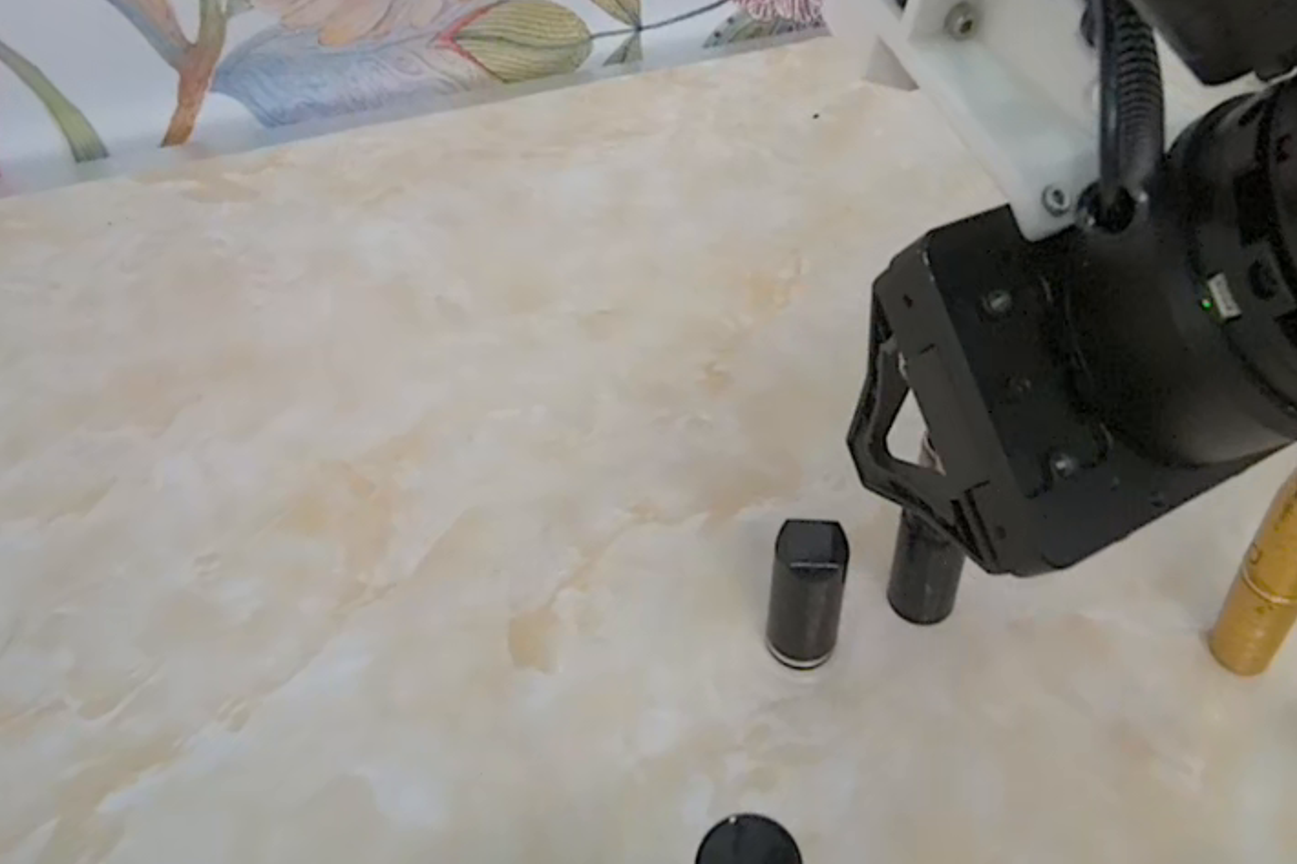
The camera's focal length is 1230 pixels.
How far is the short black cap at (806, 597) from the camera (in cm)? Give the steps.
Physical size ≈ 4.2 cm
Opposite edges: (798, 668), (815, 519)
Size in pixels = √((815 - 798)² + (668 - 519)²) = 150 px
Distance from the camera = focal length · physical size / size in pixels = 1230 · 4.2 / 150 = 34.4 cm
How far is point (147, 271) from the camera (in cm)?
44.3
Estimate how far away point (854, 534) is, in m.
0.383
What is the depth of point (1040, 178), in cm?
23.1
